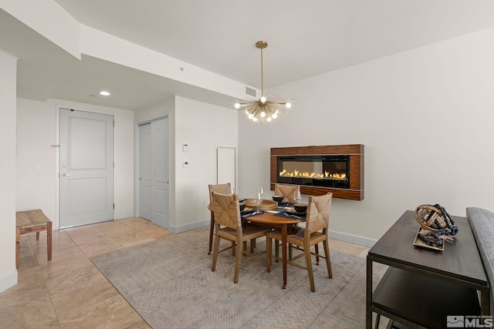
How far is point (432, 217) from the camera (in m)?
1.718
